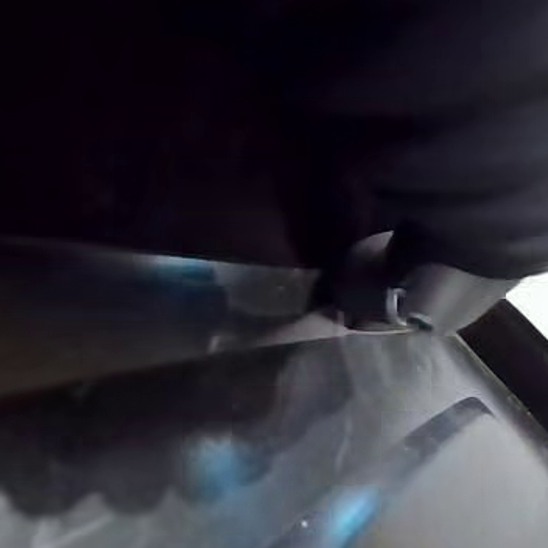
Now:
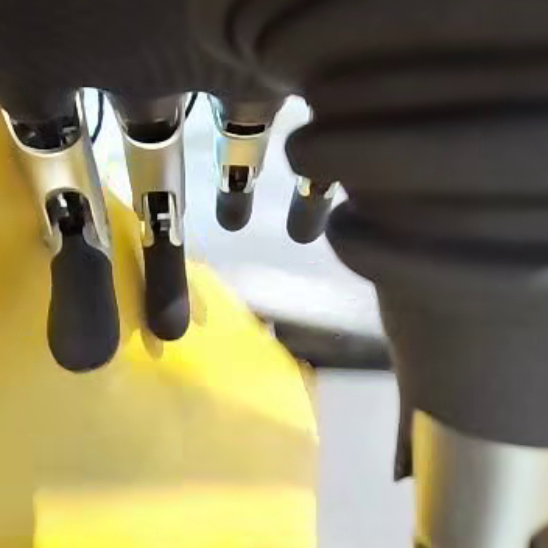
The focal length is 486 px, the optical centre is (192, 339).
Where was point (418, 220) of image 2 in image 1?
on the gripper
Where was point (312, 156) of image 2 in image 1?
on the gripper
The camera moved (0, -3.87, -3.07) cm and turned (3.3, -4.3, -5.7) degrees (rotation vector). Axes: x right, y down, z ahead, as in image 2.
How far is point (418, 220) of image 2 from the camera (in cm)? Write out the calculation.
Match in image 1: it moves with the camera, so can't triangulate
Estimated depth ≈ 5.5 cm
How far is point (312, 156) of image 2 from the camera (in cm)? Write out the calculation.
Match in image 1: it moves with the camera, so can't triangulate
Estimated depth ≈ 6.0 cm
